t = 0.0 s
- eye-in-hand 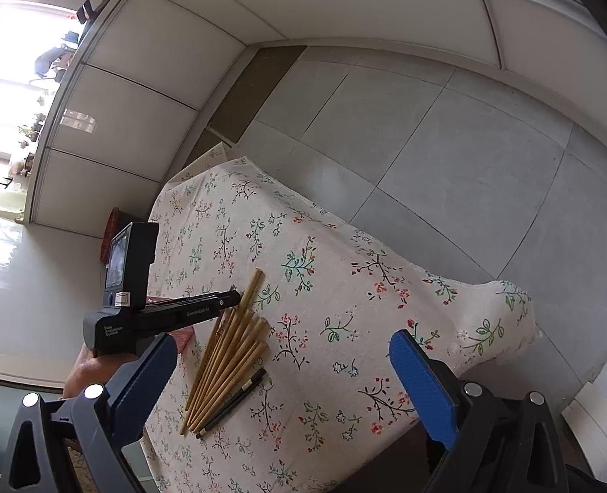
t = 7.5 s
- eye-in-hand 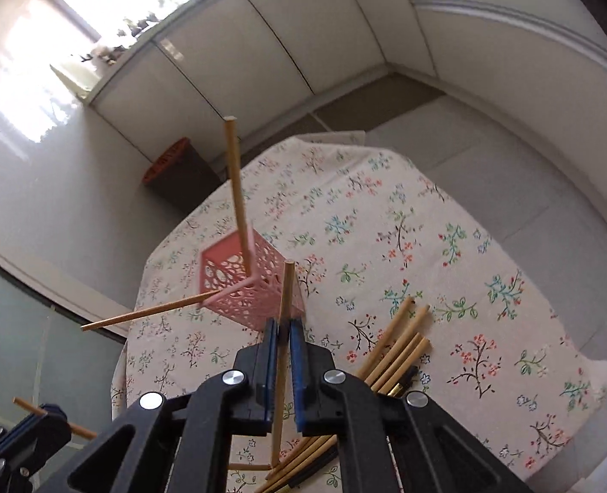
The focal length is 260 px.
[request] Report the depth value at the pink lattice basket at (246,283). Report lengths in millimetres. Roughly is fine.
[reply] 222 millimeters
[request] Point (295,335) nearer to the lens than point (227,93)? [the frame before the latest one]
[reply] yes
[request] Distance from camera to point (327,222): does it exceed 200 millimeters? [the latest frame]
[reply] yes
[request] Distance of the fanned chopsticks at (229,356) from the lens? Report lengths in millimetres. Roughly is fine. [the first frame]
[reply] 294 millimeters
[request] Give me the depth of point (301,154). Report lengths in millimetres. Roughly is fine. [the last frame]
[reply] 460 millimeters
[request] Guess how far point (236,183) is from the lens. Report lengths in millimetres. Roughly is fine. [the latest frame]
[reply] 192 millimeters
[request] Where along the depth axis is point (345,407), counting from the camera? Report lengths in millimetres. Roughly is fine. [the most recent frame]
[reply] 65 millimeters
